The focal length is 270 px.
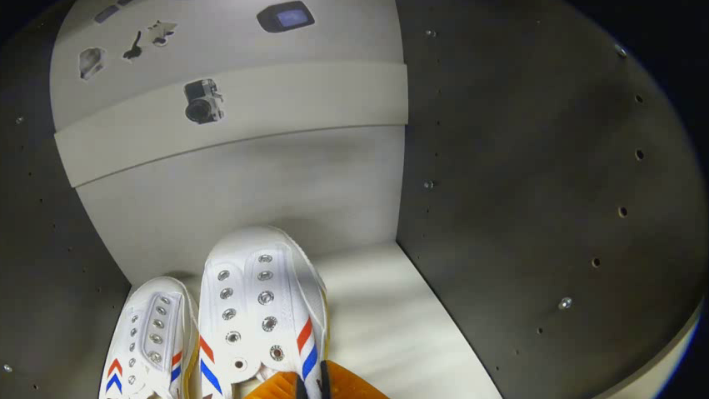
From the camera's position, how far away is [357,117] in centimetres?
22.8

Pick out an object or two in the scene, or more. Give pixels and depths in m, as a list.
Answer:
- cabinet floor (408,331): 0.197 m
- pale horizontal rail (292,106): 0.206 m
- shoe cabinet (525,189): 0.134 m

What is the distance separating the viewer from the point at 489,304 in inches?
6.50

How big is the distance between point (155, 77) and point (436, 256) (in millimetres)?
299

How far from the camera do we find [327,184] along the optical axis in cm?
24.9

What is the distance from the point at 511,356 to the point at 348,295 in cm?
15.5

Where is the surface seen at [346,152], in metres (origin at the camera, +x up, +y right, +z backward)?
(0.048, -0.006, -0.240)

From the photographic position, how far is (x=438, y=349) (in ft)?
0.587

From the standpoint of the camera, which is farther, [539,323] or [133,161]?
[133,161]

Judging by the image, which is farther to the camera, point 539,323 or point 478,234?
point 478,234

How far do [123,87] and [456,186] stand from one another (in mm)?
282

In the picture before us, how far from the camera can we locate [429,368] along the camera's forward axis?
16.3 cm

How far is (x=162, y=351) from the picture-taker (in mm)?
124

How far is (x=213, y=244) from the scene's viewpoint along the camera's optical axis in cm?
24.1

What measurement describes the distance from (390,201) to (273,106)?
15.5 cm

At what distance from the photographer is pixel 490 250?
0.166 metres

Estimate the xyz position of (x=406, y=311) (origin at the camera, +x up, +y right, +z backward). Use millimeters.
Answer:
(-109, 49, -216)
